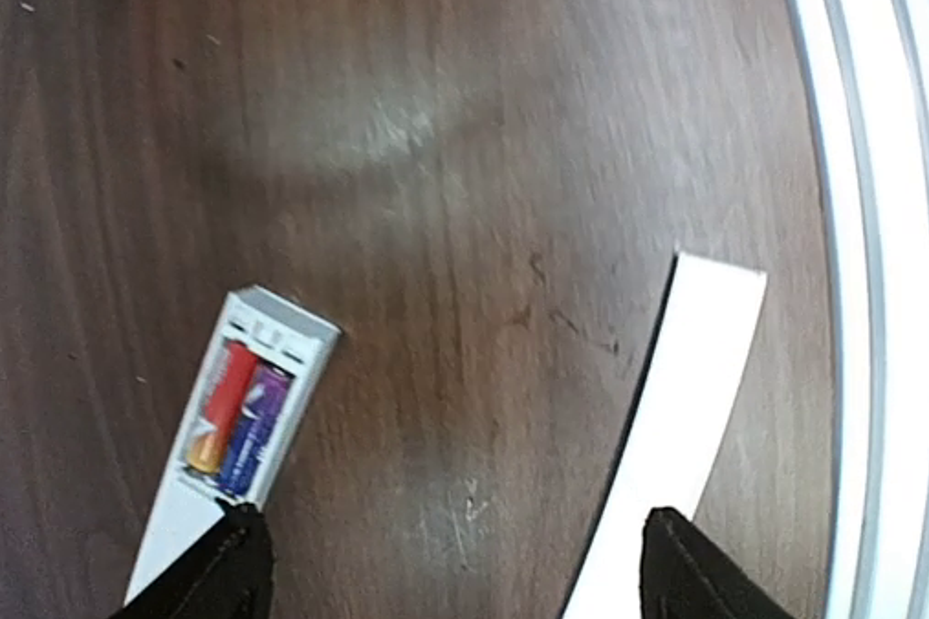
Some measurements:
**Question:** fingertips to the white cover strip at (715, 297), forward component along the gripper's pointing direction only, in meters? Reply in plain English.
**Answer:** Looking down the gripper's axis, the fingertips are behind the white cover strip at (715, 297) by 0.085 m.

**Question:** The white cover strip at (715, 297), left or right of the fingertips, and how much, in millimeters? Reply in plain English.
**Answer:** To be in line with the white cover strip at (715, 297), the fingertips should slide 78 mm to the right.

